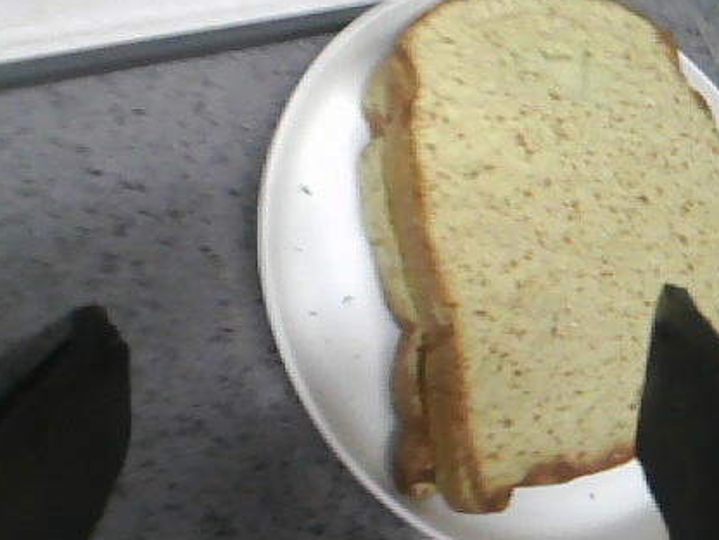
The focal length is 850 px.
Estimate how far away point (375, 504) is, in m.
0.229
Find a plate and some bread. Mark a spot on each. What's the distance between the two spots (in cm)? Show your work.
Plate: at (598, 523), depth ≈ 24.3 cm
Bread: at (548, 177), depth ≈ 23.7 cm
Offset in the image plane ≈ 9.9 cm
Depth offset = 24.3 - 23.7 = 0.6 cm
Straight-line distance = √(offset in the image plane² + depth offset²) = √(9.9² + 0.6²) = 9.9 cm
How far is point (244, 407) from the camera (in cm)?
22.5
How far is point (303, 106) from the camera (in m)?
0.241
